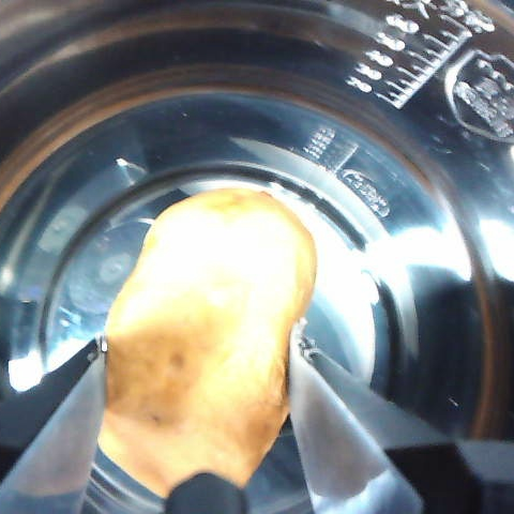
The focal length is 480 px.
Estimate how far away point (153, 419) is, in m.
0.123
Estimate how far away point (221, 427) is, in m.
0.120
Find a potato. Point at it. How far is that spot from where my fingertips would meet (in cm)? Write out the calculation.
Where the fingertips would meet: at (197, 348), depth ≈ 13.4 cm
Potato: at (216, 291), depth ≈ 12.6 cm
Forward = object depth - fingertip depth = 12.6 - 13.4 = -0.8 cm
Right of the fingertips ≈ 0.5 cm
Down from the fingertips ≈ -1.6 cm
Total distance = √(forward² + right² + down²) = √((-0.8)² + 0.5² + (-1.6)²) = 1.9 cm
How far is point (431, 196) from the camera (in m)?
0.158
